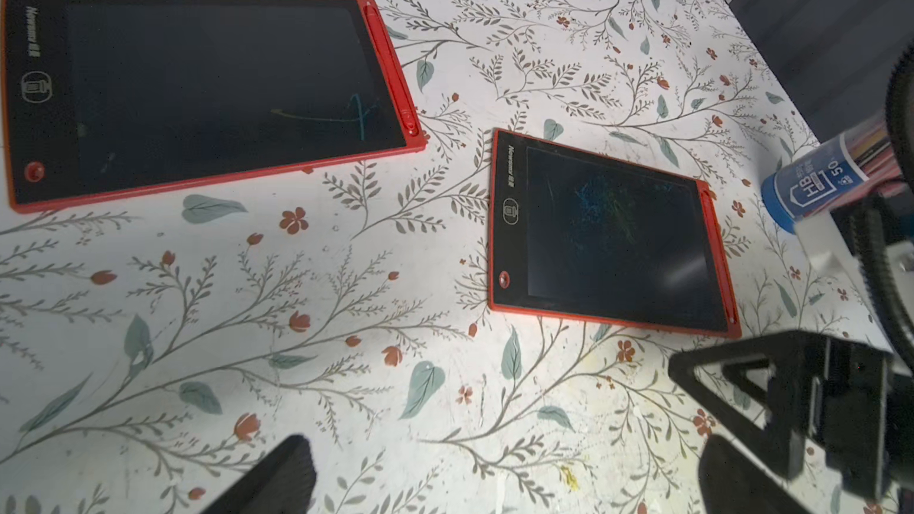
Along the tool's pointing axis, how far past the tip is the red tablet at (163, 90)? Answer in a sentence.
Counting only the direction the gripper points, the red tablet at (163, 90) is ahead of the jaw tips by 198 millimetres.
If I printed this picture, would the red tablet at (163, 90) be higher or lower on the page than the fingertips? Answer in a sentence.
The red tablet at (163, 90) is higher in the picture.
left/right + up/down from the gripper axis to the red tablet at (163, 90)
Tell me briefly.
It's 214 millimetres left and 47 millimetres up.
